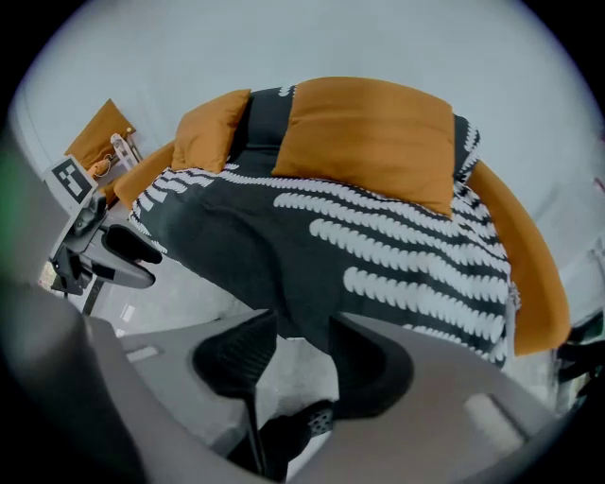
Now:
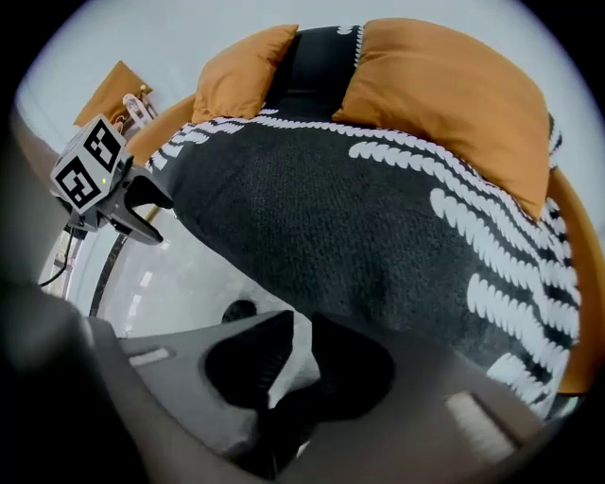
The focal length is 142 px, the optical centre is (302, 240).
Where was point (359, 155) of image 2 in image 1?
[279, 204]
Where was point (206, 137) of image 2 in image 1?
[185, 188]
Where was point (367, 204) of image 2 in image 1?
[273, 235]
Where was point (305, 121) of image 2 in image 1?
[255, 176]
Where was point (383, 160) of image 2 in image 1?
[291, 206]
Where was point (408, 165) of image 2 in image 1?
[305, 207]
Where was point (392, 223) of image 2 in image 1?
[284, 244]
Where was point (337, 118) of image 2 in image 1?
[274, 173]
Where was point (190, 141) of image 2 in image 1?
[172, 189]
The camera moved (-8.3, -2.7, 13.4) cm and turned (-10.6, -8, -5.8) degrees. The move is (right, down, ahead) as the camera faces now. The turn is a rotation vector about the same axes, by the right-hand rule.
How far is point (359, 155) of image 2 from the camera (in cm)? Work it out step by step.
In image 1: (279, 204)
Lens distortion: too large to triangulate
Depth ≈ 18.2 cm
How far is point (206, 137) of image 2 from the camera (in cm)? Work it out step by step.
In image 1: (185, 188)
Lens distortion: too large to triangulate
Depth ≈ 31.7 cm
